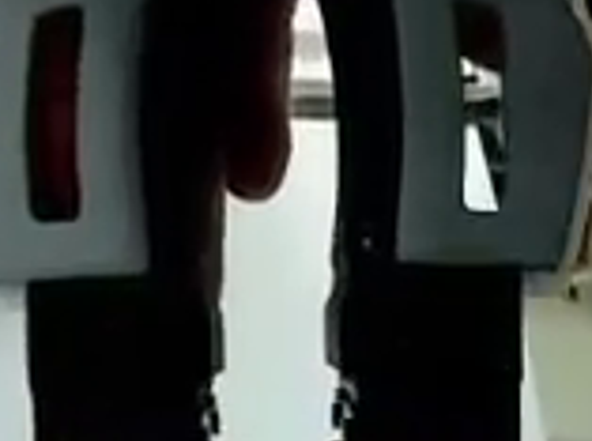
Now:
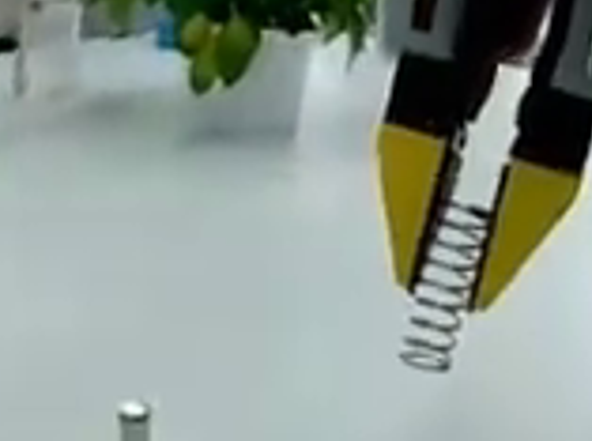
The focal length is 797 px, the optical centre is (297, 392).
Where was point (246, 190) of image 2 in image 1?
out of view
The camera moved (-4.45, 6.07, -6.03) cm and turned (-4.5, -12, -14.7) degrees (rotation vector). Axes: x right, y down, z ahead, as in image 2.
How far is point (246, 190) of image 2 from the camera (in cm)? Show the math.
In image 1: out of view, so can't triangulate
Depth by eye ≈ 69.6 cm
